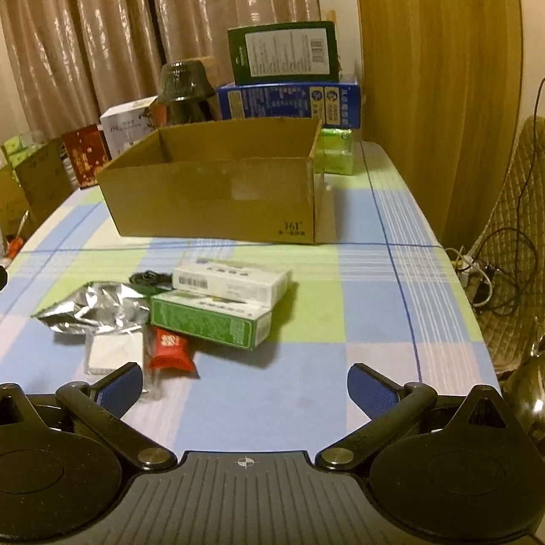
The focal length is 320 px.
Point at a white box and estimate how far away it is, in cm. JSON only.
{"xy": [232, 283], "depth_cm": 32.7}
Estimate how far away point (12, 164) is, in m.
1.206
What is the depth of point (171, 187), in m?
0.420
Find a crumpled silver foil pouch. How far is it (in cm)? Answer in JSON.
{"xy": [95, 308], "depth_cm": 34.6}
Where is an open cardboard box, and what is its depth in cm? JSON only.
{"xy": [217, 201], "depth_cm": 41.9}
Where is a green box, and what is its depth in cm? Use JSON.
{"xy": [211, 321], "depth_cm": 29.0}
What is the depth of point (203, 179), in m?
0.398
